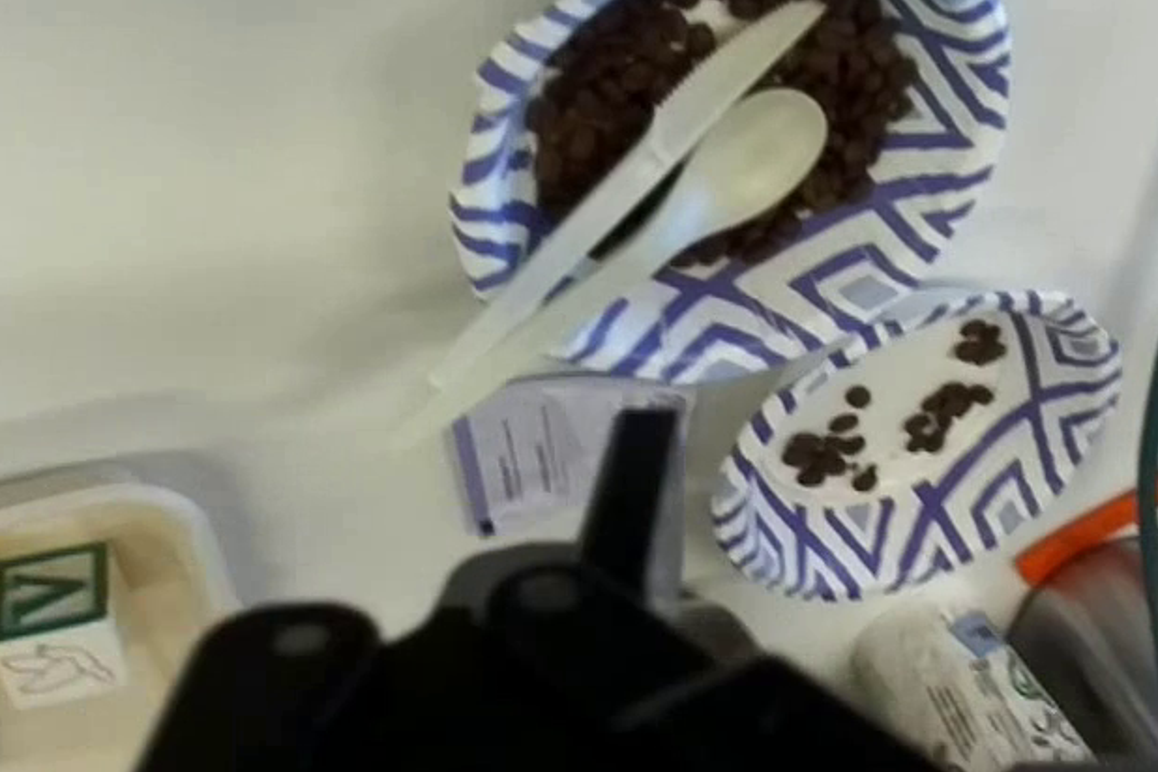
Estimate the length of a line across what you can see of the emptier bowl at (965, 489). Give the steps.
Physical span ≈ 14.6 cm
Opposite edges: (746, 577), (1090, 318)
Apparent span = √((1090 − 746)² + (577 − 318)²) = 431 px
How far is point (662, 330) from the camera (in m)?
0.389
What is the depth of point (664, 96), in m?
0.352
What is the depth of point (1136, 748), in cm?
57.5
